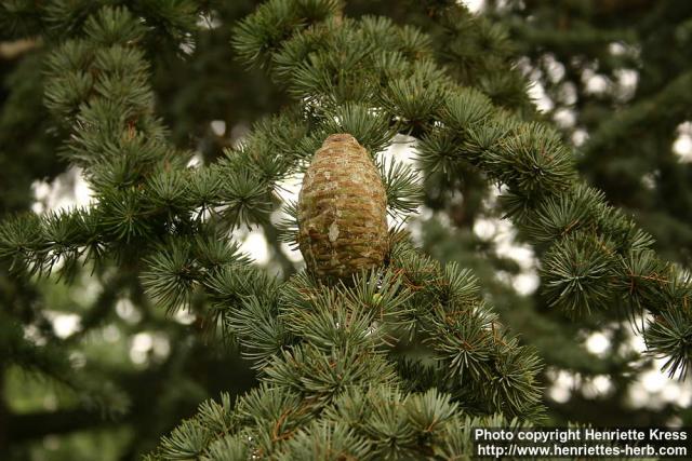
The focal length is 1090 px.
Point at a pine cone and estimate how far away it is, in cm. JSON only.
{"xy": [342, 211], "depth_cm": 57.3}
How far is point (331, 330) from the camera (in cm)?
54.2
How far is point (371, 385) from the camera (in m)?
0.525
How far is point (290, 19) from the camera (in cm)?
71.9
